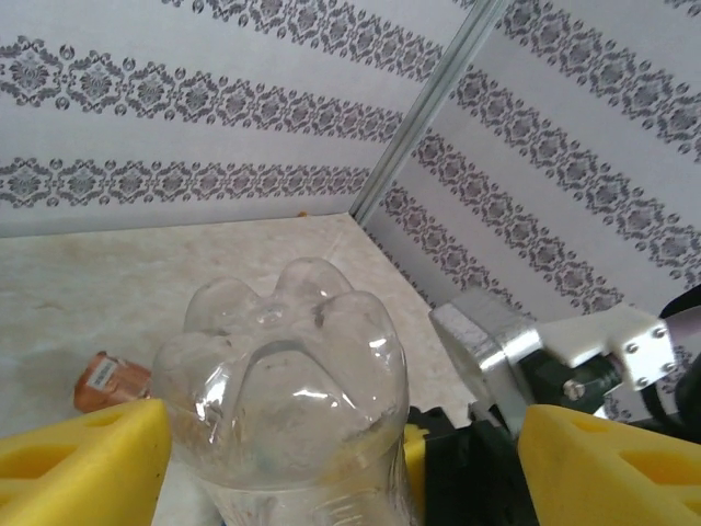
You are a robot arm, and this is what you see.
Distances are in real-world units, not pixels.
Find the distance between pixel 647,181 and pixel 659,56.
171 millimeters
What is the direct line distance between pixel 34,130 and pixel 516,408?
535 millimeters
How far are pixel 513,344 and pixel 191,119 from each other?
544 millimeters
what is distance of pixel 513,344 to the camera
136 millimeters
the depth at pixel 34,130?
457 millimeters
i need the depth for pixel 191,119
565 millimeters
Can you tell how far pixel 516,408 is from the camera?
143 millimeters
